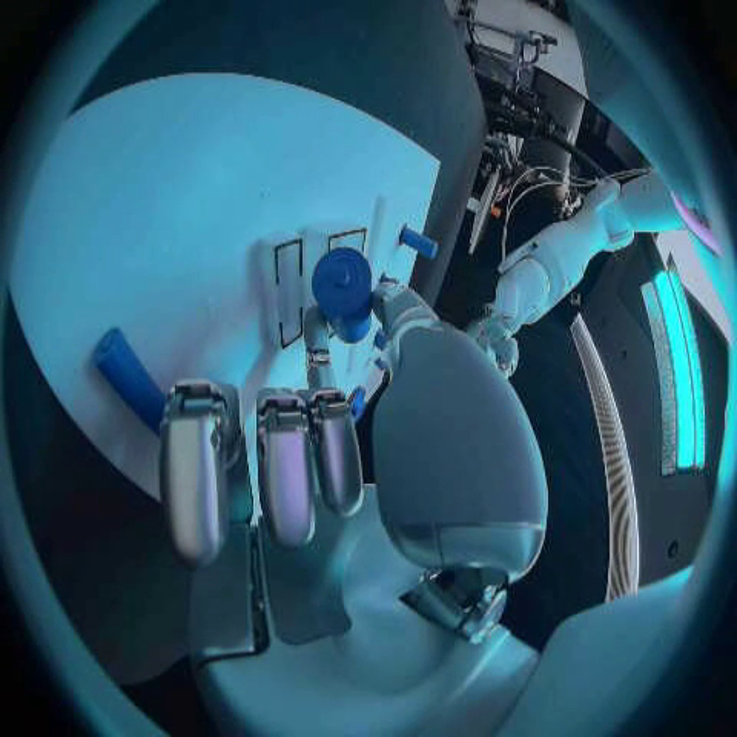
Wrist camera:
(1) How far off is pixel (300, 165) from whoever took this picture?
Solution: Close to 3.5 inches.
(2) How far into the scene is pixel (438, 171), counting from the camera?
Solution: About 9.5 inches.
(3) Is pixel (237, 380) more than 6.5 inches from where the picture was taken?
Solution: no
